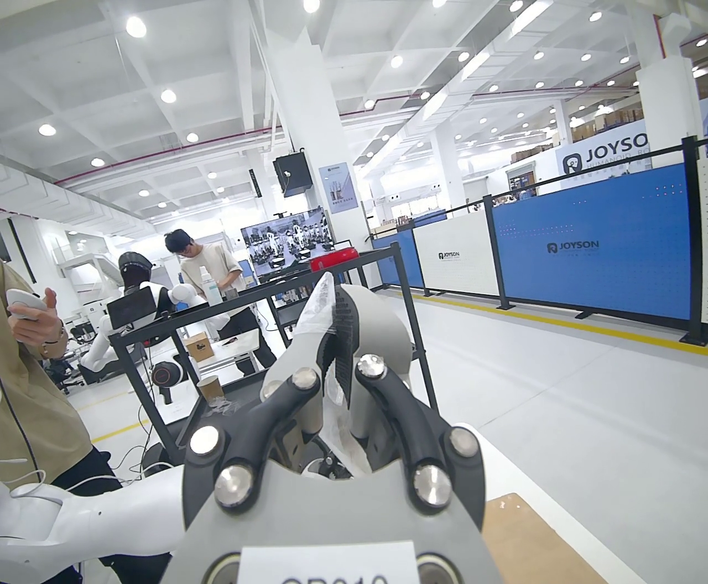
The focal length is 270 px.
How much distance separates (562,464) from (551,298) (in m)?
1.513

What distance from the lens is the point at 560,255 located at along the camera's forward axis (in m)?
1.978

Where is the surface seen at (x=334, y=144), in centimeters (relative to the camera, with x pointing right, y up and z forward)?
(-16.8, 211.7, 374.4)

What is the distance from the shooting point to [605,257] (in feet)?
5.642

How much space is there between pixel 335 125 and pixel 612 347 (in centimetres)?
393.2

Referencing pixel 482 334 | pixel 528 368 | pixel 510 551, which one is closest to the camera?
pixel 510 551

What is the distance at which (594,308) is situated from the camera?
1.887 meters

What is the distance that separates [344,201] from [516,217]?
2257 millimetres

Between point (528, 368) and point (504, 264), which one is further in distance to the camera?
point (504, 264)

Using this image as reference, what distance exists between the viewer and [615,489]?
0.891 m

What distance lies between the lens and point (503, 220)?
2288 millimetres

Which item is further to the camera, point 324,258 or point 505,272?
point 505,272

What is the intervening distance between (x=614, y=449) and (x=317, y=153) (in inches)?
158.82

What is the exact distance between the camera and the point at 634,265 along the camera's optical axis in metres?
1.586

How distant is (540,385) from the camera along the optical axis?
150.7cm

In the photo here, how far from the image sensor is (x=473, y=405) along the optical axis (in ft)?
4.940

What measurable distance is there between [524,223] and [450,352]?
1.227 metres

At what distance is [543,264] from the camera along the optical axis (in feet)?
6.924

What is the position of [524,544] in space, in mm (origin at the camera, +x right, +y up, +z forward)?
(208, -290, 291)

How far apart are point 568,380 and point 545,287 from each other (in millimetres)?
952

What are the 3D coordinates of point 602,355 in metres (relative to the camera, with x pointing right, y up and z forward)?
(1.590, -0.380, 1.577)

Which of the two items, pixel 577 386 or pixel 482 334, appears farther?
pixel 482 334

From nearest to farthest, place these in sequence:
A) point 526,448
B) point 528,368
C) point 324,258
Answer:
point 324,258
point 526,448
point 528,368
